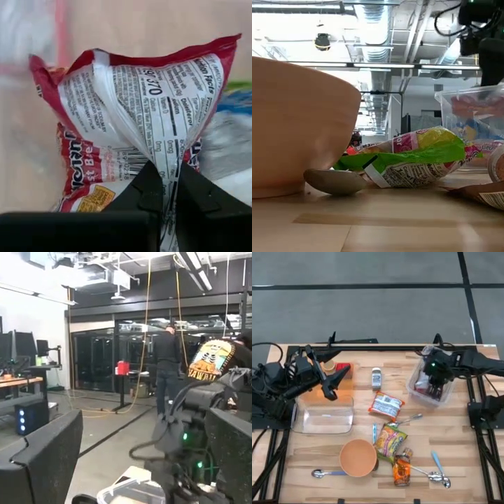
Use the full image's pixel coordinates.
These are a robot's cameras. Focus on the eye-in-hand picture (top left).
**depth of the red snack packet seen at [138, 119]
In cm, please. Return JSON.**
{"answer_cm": 9.7}

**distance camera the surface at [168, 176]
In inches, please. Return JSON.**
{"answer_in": 3.4}

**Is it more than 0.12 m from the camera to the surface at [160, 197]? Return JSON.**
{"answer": false}

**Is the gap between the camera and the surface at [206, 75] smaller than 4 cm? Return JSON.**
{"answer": false}

